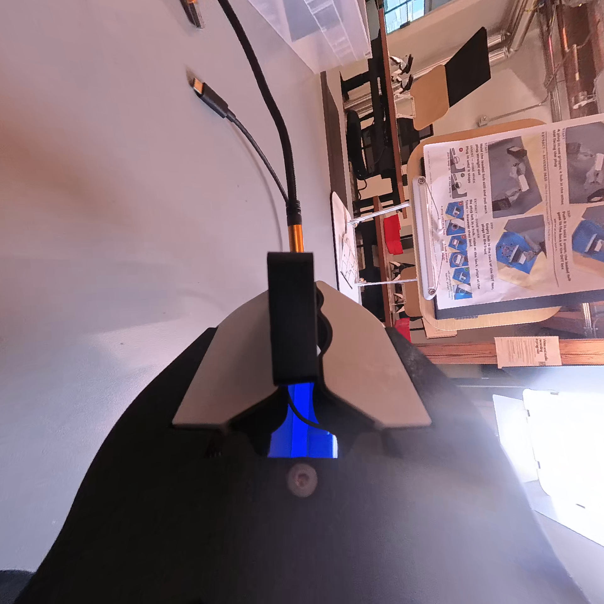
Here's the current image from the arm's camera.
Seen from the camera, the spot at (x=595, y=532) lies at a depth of 39.9 cm.
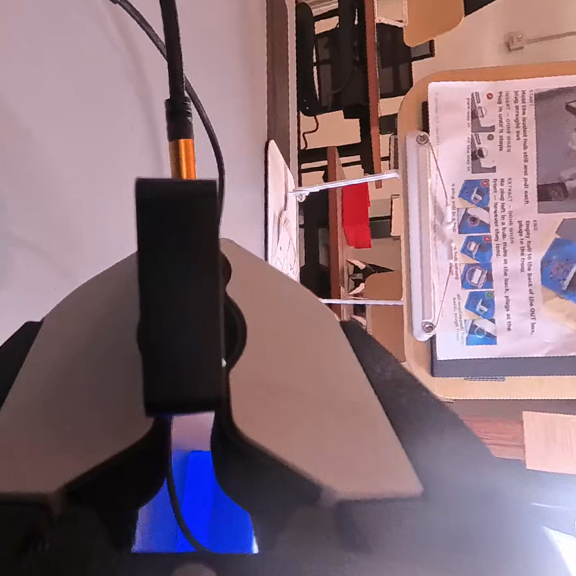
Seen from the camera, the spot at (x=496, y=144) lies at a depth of 51.2 cm.
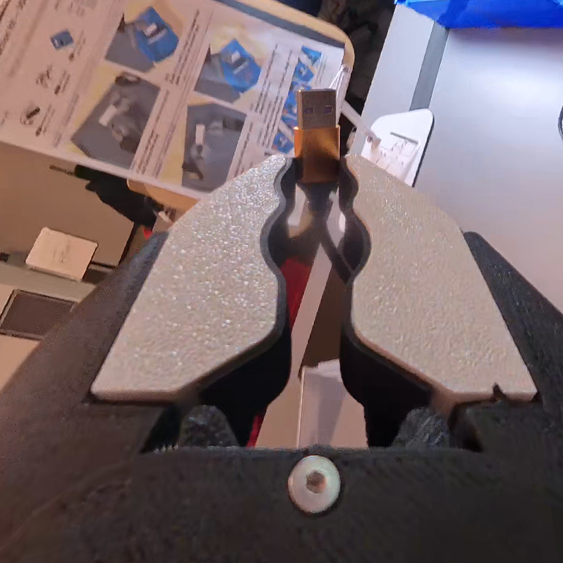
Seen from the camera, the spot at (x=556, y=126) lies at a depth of 44.2 cm.
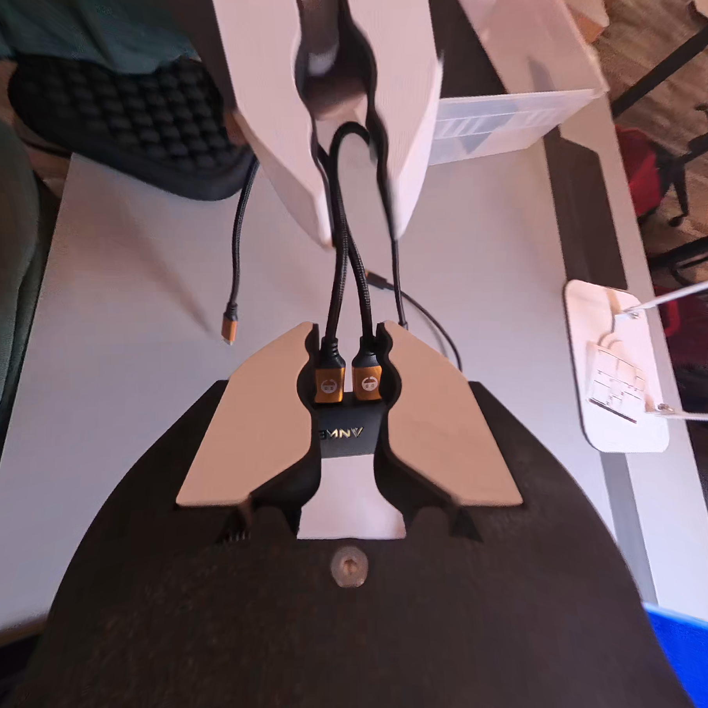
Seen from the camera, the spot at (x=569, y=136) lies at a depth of 51.2 cm.
